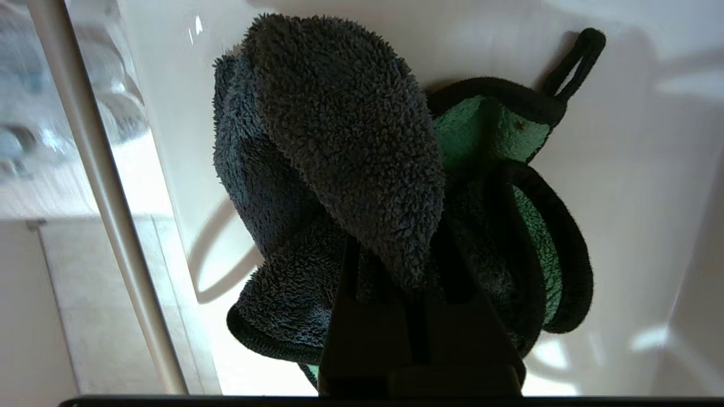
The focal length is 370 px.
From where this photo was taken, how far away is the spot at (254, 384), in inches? 7.6 inches
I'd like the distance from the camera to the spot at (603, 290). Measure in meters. 0.171 meters
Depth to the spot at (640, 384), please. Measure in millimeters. 186 millimeters
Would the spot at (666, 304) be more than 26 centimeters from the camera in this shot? no
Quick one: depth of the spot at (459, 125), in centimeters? 12.5 centimeters
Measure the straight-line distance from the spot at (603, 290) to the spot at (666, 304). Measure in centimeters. 2.9 centimeters
